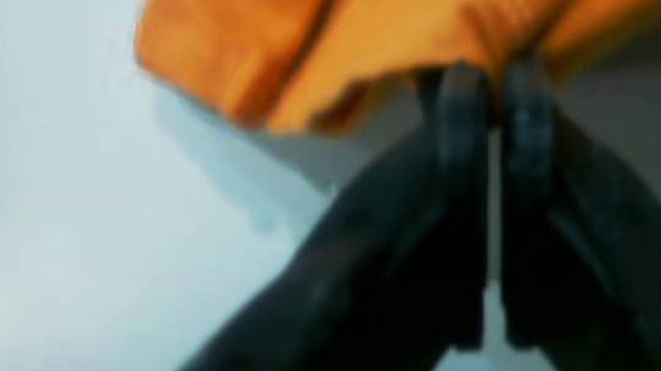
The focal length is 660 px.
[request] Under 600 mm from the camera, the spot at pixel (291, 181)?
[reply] yes
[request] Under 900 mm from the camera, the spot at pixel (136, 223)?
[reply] yes
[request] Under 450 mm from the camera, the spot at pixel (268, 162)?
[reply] yes
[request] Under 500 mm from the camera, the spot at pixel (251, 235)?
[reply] yes
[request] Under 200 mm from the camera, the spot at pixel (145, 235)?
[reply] no
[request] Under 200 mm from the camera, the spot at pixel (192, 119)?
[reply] no
